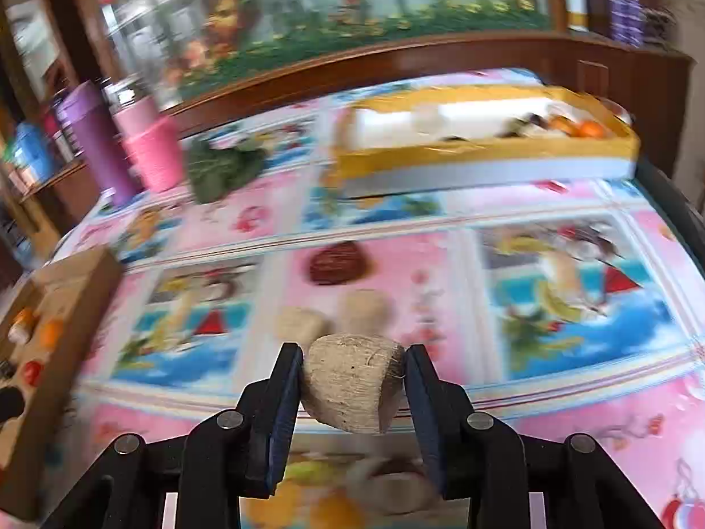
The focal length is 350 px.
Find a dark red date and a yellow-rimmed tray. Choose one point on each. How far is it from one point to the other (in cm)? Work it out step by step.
Dark red date: at (336, 262), depth ≈ 24.5 cm
Yellow-rimmed tray: at (482, 150), depth ≈ 26.3 cm
Difference in the image plane ≈ 14.9 cm
Depth difference = 26.3 - 24.5 = 1.8 cm
Total distance = √(difference in the image plane² + depth difference²) = √(14.9² + 1.8²) = 15.0 cm
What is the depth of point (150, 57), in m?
1.146
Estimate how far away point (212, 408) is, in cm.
19.4
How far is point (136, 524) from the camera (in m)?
0.043
